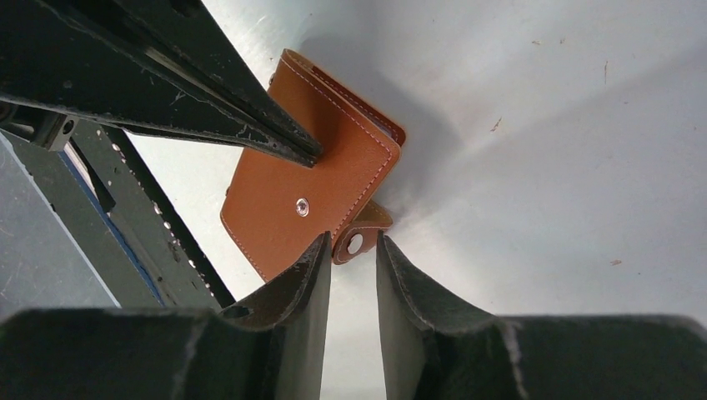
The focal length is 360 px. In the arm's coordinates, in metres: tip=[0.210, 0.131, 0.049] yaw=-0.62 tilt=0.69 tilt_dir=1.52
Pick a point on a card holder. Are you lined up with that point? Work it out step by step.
Card holder: at (290, 202)
Spot straight below the gripper: (373, 221)
Error right in the image ≈ -0.040 m
Error up in the image ≈ 0.007 m
Image right, in the arm's axes = (cos(yaw), sin(yaw)) = (cos(-0.62), sin(-0.62)) = (0.814, -0.581)
Image up, in the arm's axes = (-sin(yaw), cos(yaw)) = (0.581, 0.814)
Move = error right × image right + error up × image up = -0.040 × (0.814, -0.581) + 0.007 × (0.581, 0.814) = (-0.028, 0.029) m
New position = tip + move = (0.210, 0.131) + (-0.028, 0.029) = (0.182, 0.160) m
Distance to move = √((-0.028)² + 0.029²) = 0.040 m
Lined up (within 0.02 m)? 0.040 ≥ 0.02, so no
